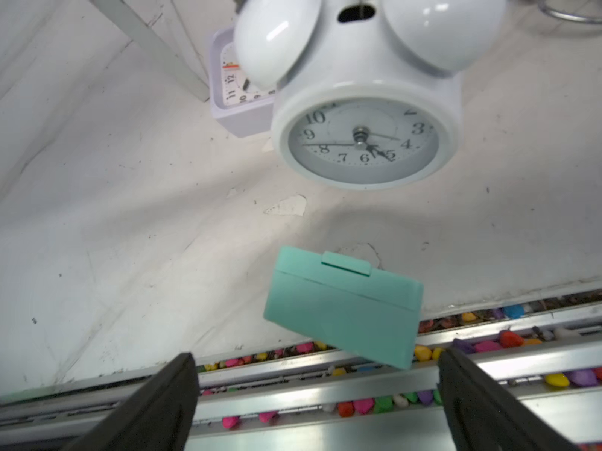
Is the tool tip left of the green clock?
Yes.
Depth of the green clock from the viewer? Use inches. No need to be exact.
4
